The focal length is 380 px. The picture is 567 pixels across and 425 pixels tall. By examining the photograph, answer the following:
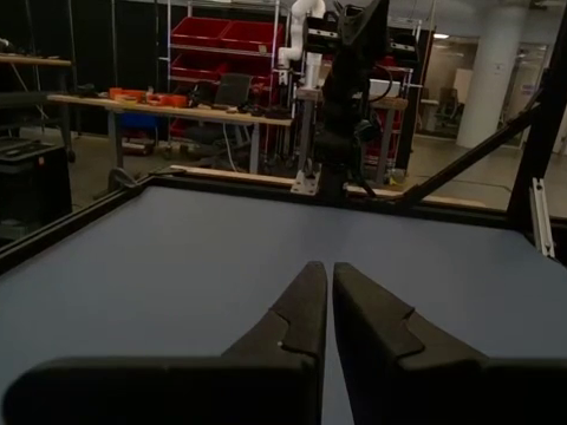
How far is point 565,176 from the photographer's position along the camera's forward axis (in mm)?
4814

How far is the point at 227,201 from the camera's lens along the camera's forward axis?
74.2cm

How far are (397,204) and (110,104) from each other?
2751mm

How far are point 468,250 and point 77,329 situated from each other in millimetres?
553

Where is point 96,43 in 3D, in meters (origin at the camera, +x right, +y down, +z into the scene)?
(-2.089, -1.895, 4.344)

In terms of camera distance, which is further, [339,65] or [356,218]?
[356,218]

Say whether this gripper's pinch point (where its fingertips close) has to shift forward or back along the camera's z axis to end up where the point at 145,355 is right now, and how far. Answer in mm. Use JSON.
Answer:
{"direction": "forward", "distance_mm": 228}

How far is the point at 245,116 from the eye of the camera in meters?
2.850

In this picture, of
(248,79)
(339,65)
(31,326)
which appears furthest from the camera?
(248,79)

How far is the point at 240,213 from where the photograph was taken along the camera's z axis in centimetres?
69.1

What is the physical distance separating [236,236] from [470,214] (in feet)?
1.560

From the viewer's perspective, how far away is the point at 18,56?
3.389 m

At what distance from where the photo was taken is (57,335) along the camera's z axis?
1.156 ft

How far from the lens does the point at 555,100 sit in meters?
0.637

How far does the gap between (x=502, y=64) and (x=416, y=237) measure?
537.8cm

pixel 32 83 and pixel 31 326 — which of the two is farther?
pixel 32 83

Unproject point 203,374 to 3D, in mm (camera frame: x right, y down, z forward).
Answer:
(-7, 15, 35)

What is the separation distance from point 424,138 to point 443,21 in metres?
1.533

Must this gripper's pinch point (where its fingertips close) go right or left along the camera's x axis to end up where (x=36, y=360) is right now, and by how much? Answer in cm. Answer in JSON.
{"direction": "left", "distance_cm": 22.0}

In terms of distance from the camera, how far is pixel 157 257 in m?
0.507

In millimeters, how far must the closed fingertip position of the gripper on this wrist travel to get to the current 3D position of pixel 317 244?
476

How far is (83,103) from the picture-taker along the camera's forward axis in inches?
116.11

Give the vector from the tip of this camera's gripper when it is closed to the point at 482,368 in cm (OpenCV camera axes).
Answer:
(0.5, -0.4, -7.2)

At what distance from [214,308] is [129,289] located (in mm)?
101

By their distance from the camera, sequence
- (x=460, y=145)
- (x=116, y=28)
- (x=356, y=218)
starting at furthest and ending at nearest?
(x=460, y=145) → (x=116, y=28) → (x=356, y=218)

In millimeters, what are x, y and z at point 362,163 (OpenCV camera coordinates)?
(155, -96, 746)

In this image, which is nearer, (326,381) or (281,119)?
(326,381)
